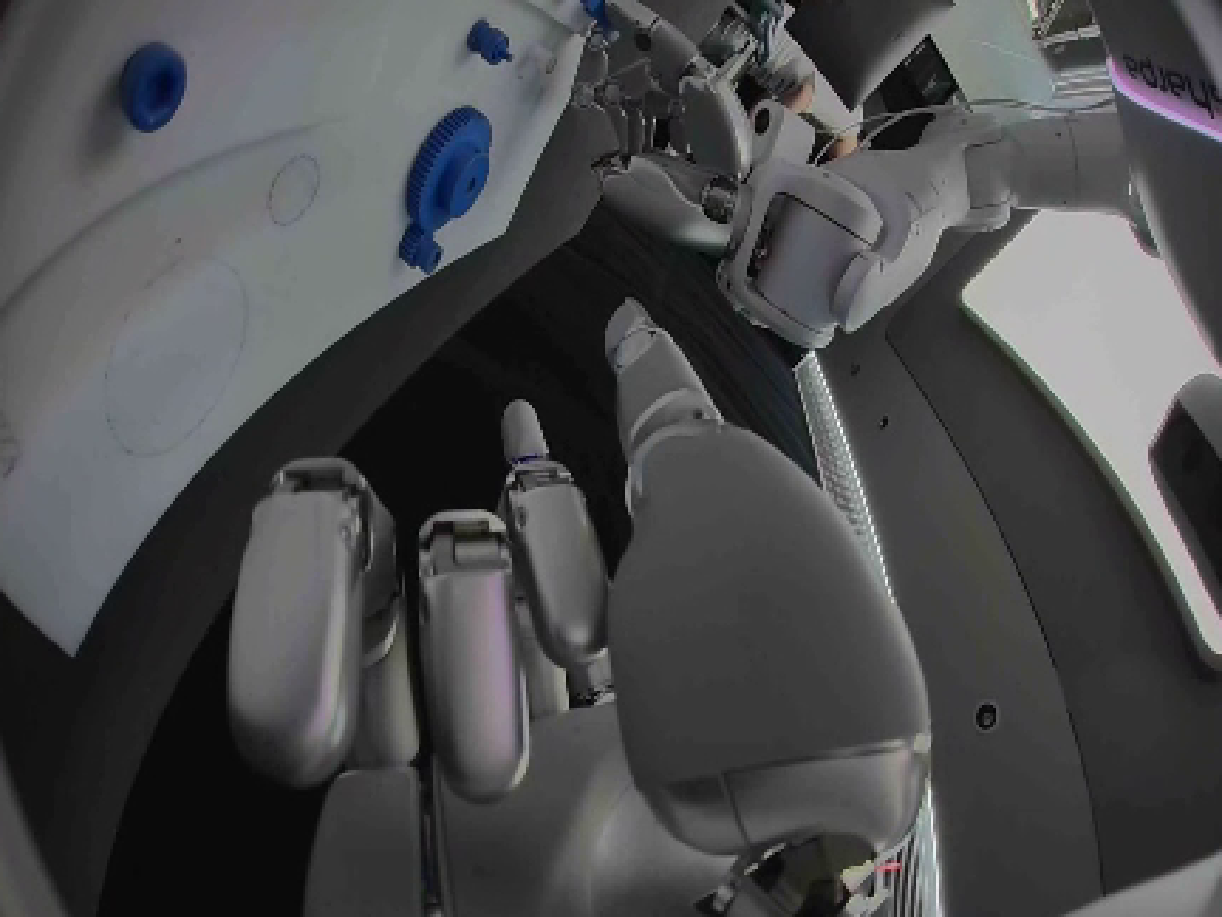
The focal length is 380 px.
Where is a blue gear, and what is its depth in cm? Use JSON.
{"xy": [454, 168], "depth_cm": 16.5}
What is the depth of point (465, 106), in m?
0.156
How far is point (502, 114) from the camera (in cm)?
19.2
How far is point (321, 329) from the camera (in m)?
0.159
